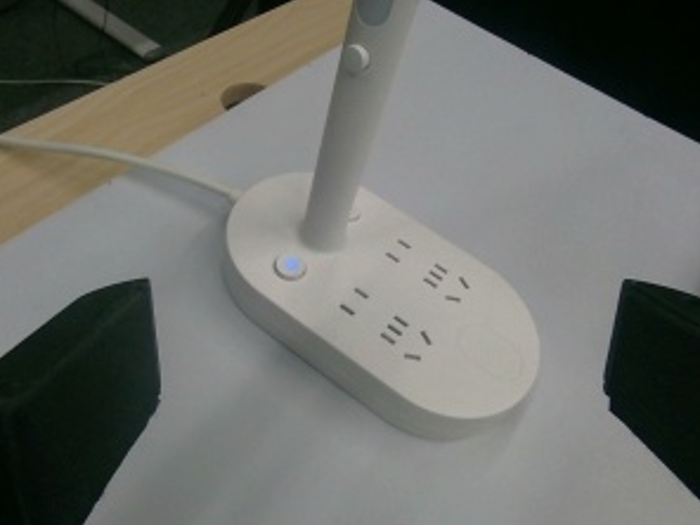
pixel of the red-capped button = red-capped button not found
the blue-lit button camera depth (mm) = 256
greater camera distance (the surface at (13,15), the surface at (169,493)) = surface at (13,15)
